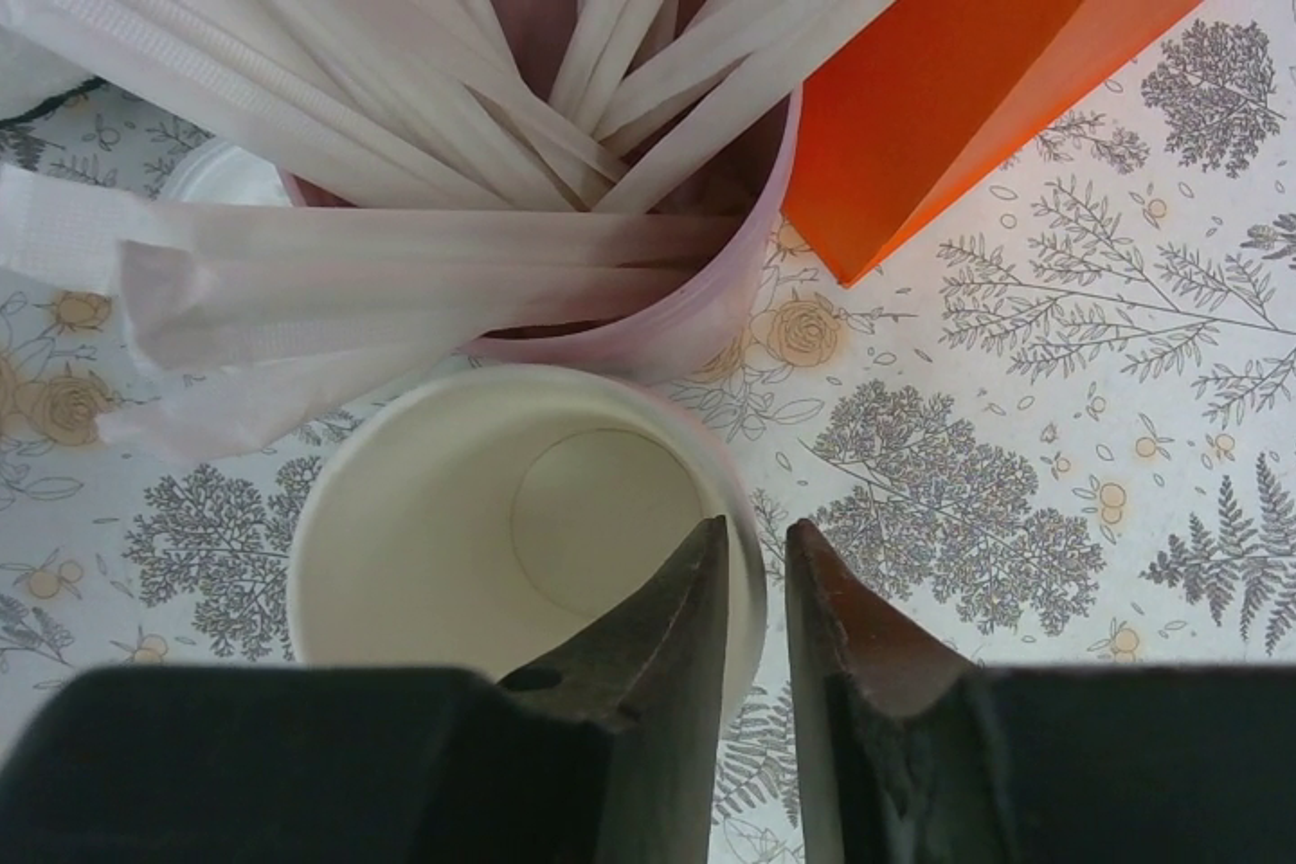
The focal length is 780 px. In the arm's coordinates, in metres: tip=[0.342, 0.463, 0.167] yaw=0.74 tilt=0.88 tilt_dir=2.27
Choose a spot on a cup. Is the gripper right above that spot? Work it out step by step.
Cup: pixel (506, 503)
Where the gripper would land: (742, 489)
Error right in the picture ≈ -0.072 m
Error up in the picture ≈ 0.001 m
Picture right, in the arm's axes = (cos(yaw), sin(yaw)) = (cos(0.74), sin(0.74)) = (0.738, 0.674)
Picture up, in the arm's axes = (-sin(yaw), cos(yaw)) = (-0.674, 0.738)
Move = error right × picture right + error up × picture up = -0.072 × (0.738, 0.674) + 0.001 × (-0.674, 0.738) = (-0.054, -0.048) m
Target = tip + move = (0.342, 0.463) + (-0.054, -0.048) = (0.288, 0.415) m
Distance to move = √((-0.054)² + (-0.048)²) = 0.072 m
Lined up (within 0.02 m)? 0.072 ≥ 0.02, so no
